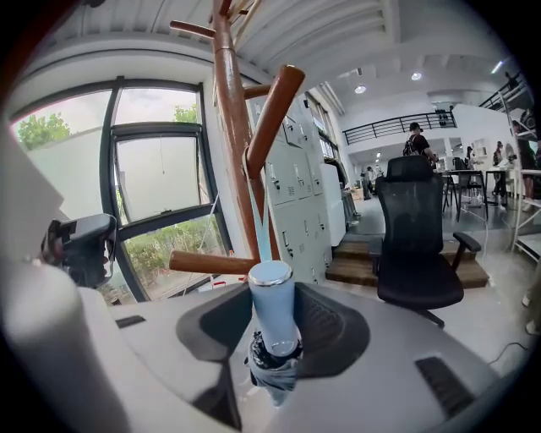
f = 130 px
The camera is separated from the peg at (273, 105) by 6.8 cm.
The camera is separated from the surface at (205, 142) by 106.0 cm.
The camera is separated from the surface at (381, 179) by 73.3 cm.
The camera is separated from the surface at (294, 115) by 98.5 cm.
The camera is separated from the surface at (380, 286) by 52.2 cm.
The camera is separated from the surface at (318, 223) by 119.4 cm.
